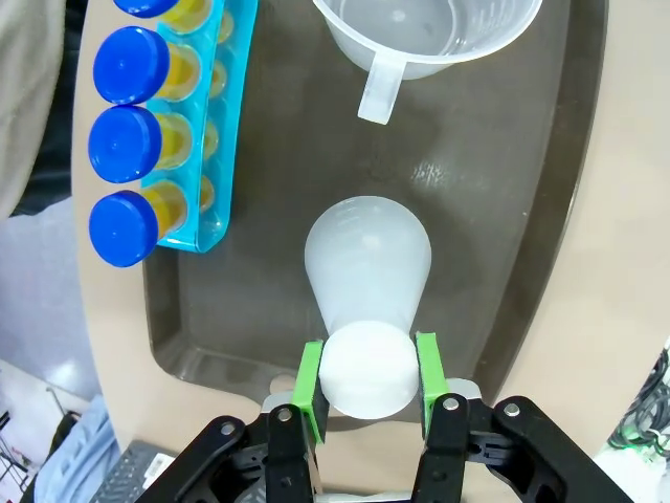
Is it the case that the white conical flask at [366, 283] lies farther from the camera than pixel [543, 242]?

No.

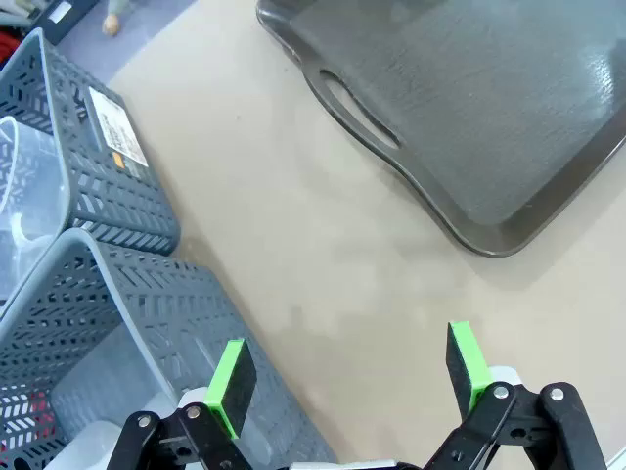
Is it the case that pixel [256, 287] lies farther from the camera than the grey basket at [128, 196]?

Yes.

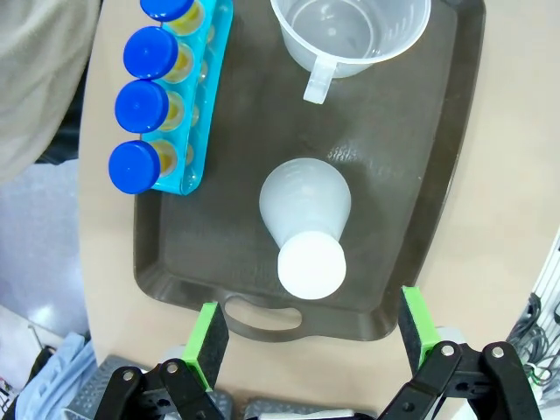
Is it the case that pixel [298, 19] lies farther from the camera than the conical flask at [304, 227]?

Yes.

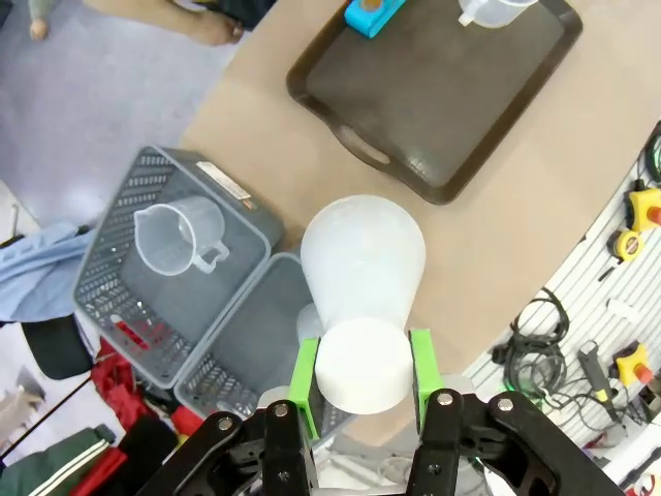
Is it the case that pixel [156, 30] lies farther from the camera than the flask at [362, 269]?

Yes.

